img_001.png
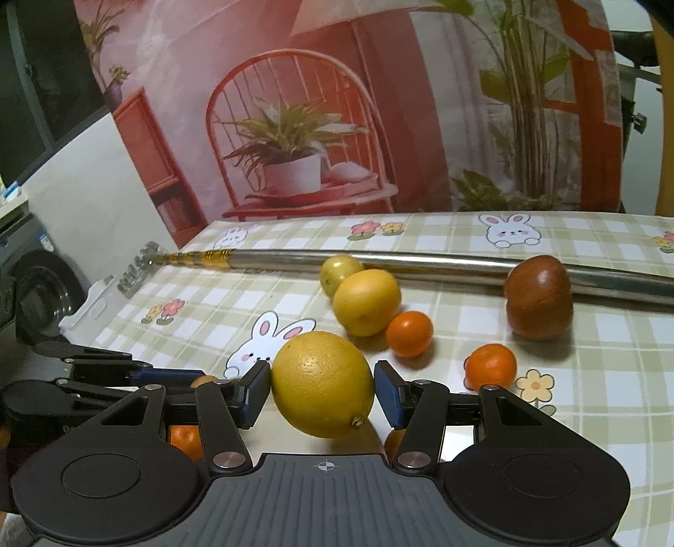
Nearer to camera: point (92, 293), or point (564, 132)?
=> Point (564, 132)
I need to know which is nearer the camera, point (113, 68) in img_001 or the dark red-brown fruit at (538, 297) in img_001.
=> The dark red-brown fruit at (538, 297) in img_001
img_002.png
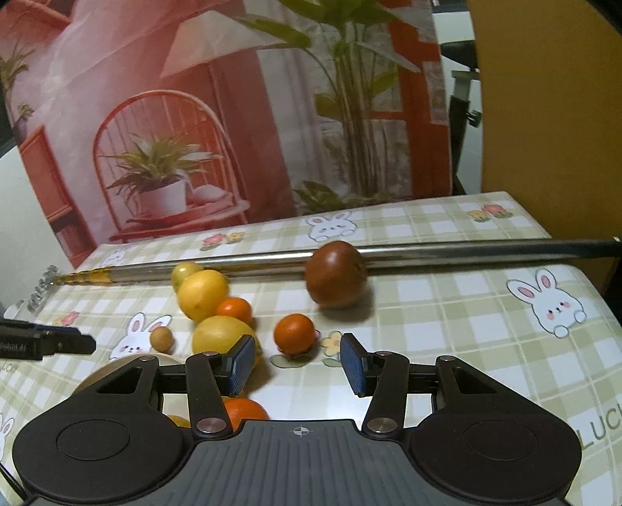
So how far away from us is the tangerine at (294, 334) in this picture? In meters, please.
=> Approx. 0.243 m
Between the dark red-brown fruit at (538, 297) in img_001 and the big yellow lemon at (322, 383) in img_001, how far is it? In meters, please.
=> Approx. 0.165 m
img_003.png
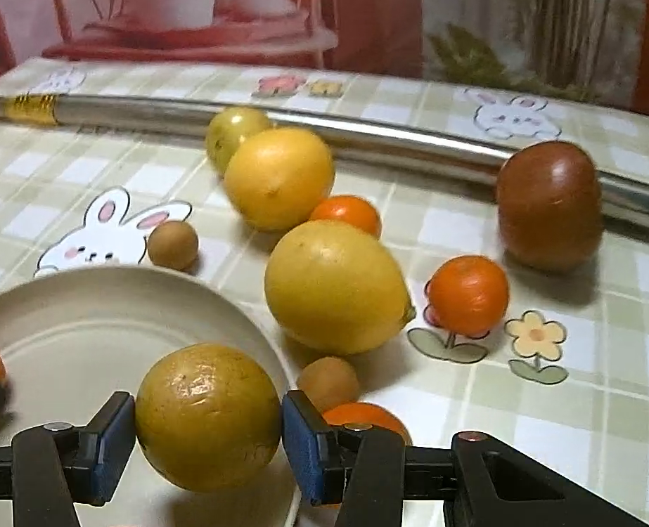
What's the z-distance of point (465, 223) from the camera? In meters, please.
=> Approx. 0.294 m
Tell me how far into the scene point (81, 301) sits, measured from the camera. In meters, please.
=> Approx. 0.236 m
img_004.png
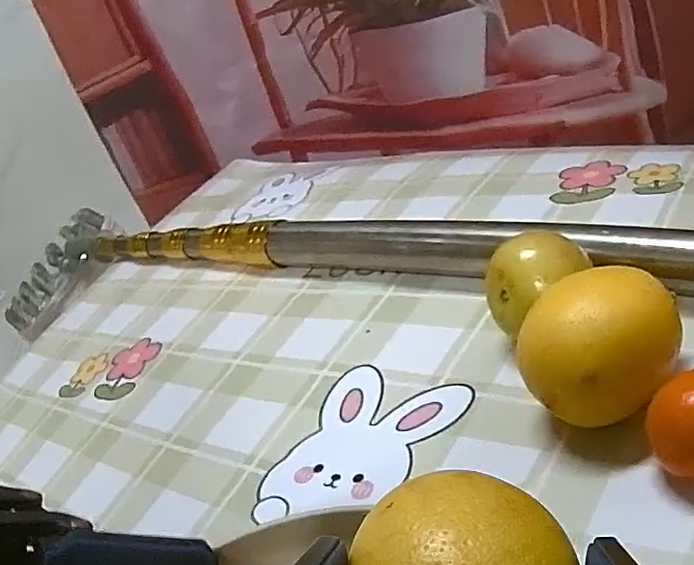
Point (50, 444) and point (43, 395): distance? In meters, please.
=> Approx. 0.064 m
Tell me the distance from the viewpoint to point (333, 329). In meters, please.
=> Approx. 0.377 m
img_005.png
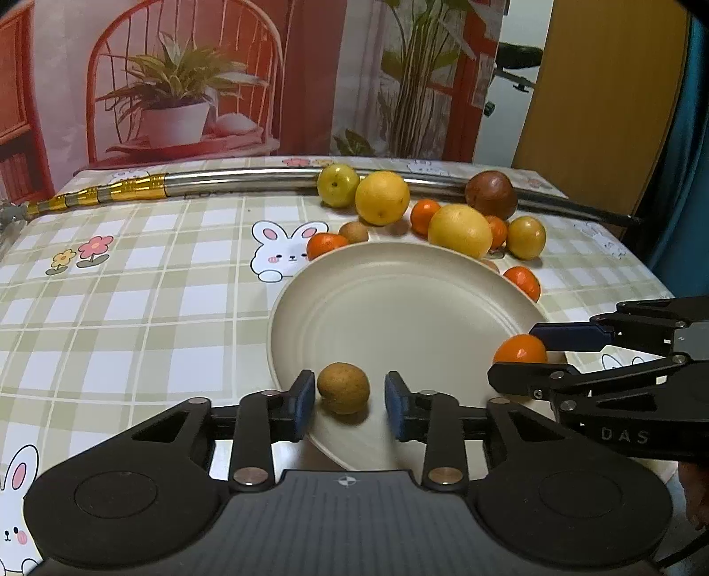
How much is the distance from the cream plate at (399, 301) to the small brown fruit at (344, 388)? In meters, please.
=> Approx. 0.107 m
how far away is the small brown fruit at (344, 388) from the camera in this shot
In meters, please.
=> Approx. 0.152 m
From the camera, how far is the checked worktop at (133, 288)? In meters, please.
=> Approx. 0.228 m
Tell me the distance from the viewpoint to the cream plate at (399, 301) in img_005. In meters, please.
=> Approx. 0.242 m
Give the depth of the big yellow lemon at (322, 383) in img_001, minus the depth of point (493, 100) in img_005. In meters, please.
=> -0.735 m
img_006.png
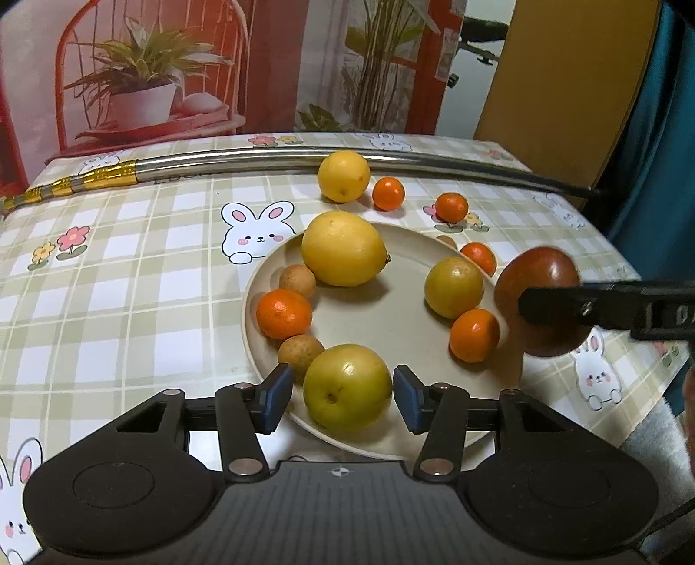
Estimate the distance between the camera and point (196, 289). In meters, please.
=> Approx. 0.235 m
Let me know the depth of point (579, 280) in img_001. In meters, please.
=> Approx. 0.209 m
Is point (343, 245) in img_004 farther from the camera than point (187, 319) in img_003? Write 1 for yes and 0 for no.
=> 1
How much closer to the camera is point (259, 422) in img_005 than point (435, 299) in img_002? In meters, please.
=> 0.185 m
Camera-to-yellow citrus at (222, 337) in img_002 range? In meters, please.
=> Approx. 0.226 m
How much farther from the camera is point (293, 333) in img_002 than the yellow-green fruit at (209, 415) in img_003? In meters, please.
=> 0.119 m
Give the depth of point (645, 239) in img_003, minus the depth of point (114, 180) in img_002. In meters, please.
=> -0.367 m
